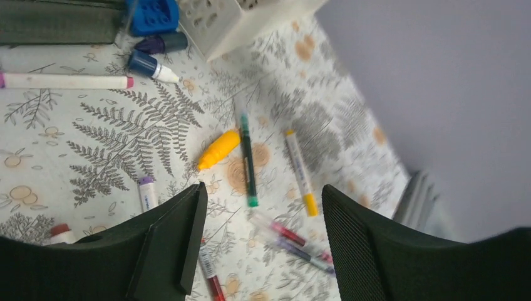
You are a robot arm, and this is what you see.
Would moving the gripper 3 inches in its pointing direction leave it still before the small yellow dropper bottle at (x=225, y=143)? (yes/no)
yes
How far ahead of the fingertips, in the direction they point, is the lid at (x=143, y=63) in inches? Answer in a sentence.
In the pointing direction, the distance still to close between the jaws and the lid at (x=143, y=63) is 6 inches.
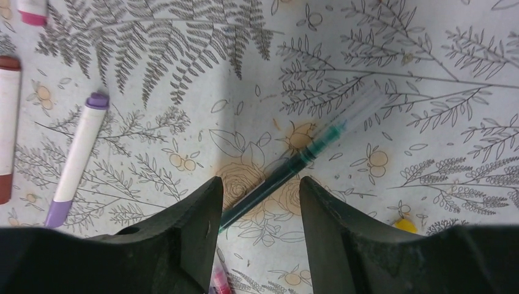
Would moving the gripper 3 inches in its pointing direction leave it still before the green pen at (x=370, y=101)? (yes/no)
no
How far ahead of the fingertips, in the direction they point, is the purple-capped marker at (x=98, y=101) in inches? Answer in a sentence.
In the pointing direction, the distance still to close between the jaws and the purple-capped marker at (x=98, y=101) is 2 inches.
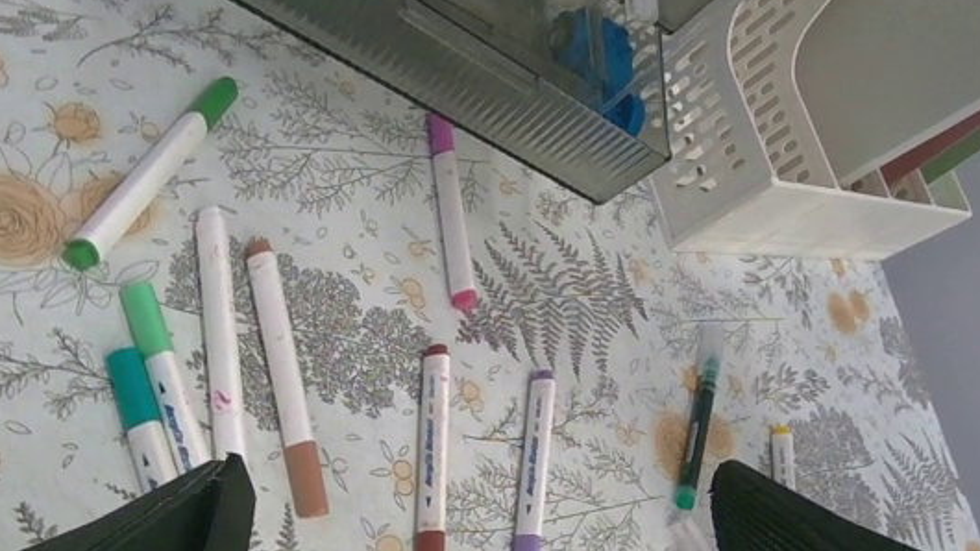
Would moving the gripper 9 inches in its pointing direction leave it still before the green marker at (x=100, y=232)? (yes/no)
no
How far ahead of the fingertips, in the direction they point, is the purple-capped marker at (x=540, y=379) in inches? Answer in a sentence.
In the pointing direction, the distance still to close between the jaws and the purple-capped marker at (x=540, y=379) is 7 inches.
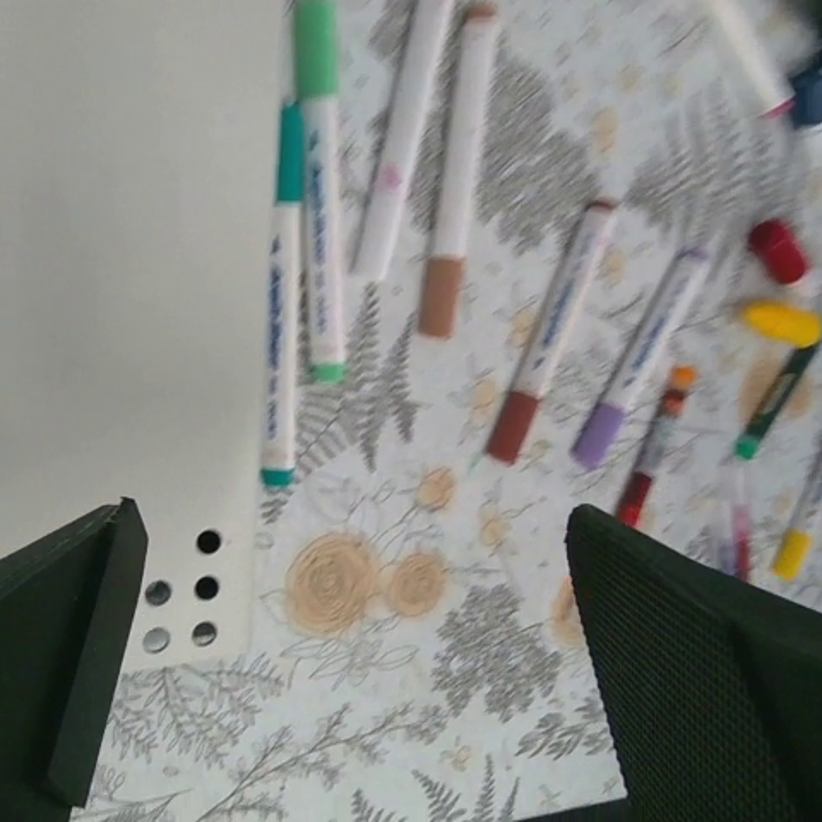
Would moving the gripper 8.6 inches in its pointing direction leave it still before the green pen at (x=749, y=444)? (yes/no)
no
